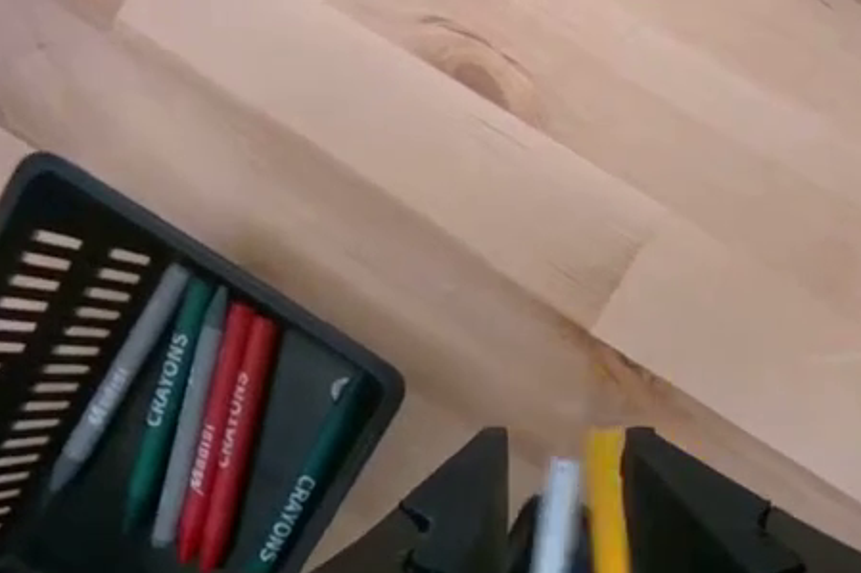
After flipping this image so top swaps with bottom, is the grey-blue crayon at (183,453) on the left or right?
=> left
If a plan requires the grey-blue crayon to be left of the gripper in the camera view, is that requirement met?
=> yes
